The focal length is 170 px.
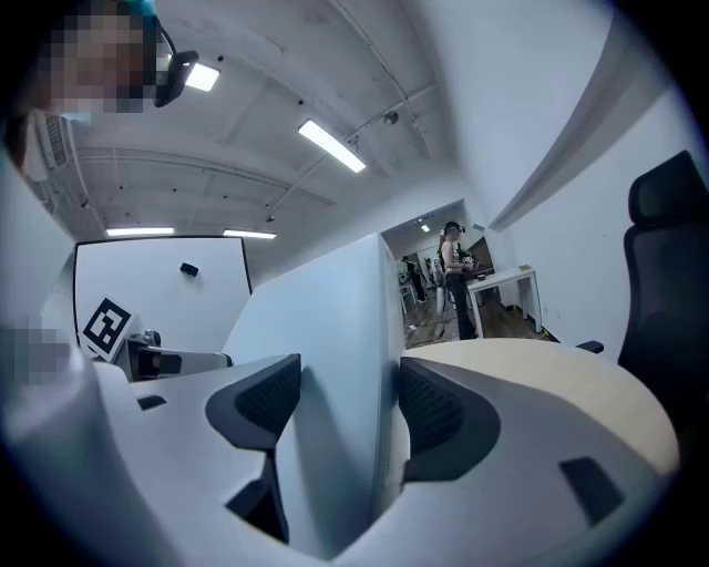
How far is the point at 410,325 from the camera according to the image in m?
3.48

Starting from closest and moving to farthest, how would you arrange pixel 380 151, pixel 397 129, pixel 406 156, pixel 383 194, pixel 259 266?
pixel 397 129, pixel 380 151, pixel 406 156, pixel 383 194, pixel 259 266

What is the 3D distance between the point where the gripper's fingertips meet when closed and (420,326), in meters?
3.57

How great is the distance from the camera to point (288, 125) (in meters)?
1.78

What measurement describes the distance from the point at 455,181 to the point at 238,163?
12.522ft

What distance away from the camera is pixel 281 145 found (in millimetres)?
2112

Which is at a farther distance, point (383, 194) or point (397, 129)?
point (383, 194)

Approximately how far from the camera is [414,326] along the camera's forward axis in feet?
10.73

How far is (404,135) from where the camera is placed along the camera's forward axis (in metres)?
2.23

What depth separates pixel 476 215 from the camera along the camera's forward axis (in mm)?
2389

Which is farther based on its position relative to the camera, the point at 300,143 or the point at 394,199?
the point at 394,199

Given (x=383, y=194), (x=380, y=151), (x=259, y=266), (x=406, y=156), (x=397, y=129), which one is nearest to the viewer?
(x=397, y=129)

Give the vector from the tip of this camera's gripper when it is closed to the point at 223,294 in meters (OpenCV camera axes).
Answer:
(-0.826, 0.081, 0.851)

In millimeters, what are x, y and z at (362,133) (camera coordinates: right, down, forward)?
(228, -2057, 1982)

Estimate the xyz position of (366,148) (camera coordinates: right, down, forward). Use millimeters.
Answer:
(310, -2054, 2325)

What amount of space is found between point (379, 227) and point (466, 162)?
6.847 feet

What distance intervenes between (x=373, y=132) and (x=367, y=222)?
1.90 meters

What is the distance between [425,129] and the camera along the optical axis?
6.338ft

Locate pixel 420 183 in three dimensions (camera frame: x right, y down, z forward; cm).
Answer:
(147.1, -183.2, 292.9)

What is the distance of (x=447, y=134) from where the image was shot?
2.04m

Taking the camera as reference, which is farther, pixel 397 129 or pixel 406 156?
pixel 406 156

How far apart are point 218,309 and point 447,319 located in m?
3.55

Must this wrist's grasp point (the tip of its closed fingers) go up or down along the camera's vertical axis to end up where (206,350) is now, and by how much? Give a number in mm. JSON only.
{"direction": "down", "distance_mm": 413}

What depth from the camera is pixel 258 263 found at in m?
6.52

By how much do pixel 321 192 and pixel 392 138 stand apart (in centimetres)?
194.7

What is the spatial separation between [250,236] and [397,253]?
15.435ft

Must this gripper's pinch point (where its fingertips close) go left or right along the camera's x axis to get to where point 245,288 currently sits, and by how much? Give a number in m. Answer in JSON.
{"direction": "left", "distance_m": 0.730}
